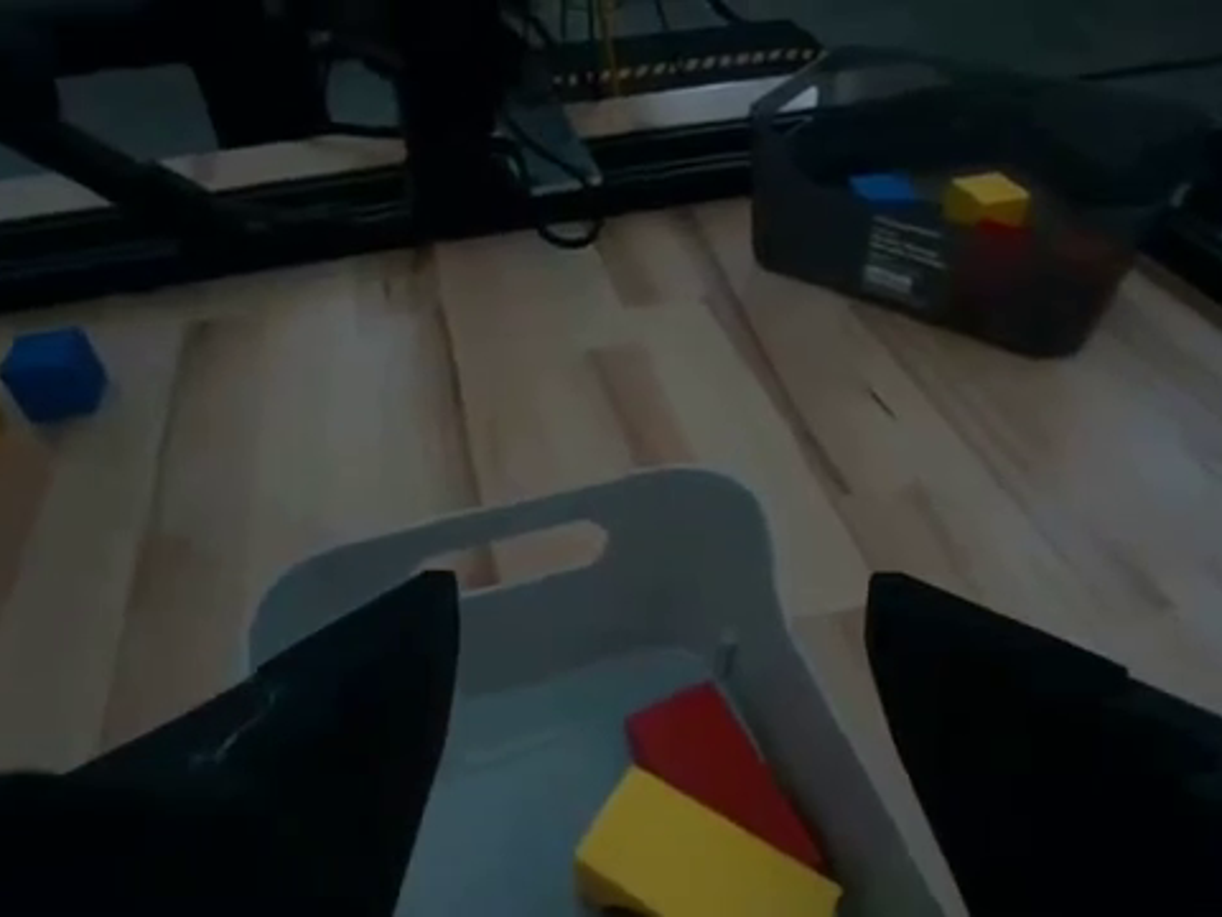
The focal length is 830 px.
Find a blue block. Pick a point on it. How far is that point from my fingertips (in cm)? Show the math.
Where the fingertips would meet: pixel (672, 603), depth ≈ 10.9 cm
Blue block: pixel (54, 373), depth ≈ 37.6 cm
Forward = object depth − fingertip depth = 37.6 − 10.9 = 26.7 cm
Right of the fingertips ≈ -25.7 cm
Down from the fingertips ≈ -5.9 cm
Total distance = √(forward² + right² + down²) = √(26.7² + (-25.7)² + (-5.9)²) = 37.5 cm
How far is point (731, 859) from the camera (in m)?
0.20
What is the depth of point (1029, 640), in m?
0.08
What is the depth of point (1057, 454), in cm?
35.0
